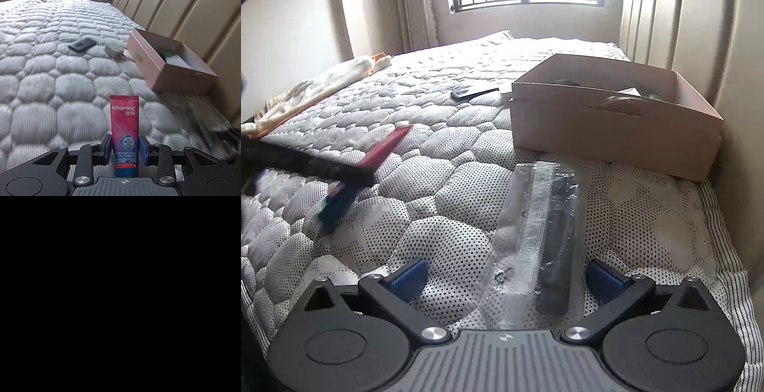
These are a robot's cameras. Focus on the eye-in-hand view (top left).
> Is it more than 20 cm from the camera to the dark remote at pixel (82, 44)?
Yes.
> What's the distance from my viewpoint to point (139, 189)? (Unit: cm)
Approximately 5.4 cm.
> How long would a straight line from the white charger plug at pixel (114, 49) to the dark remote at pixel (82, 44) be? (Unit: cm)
Approximately 8.8 cm.
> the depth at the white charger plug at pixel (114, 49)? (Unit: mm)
Approximately 334 mm.
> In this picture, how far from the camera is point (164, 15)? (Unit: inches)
Approximately 20.9 in.
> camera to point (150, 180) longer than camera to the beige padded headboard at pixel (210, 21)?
No.
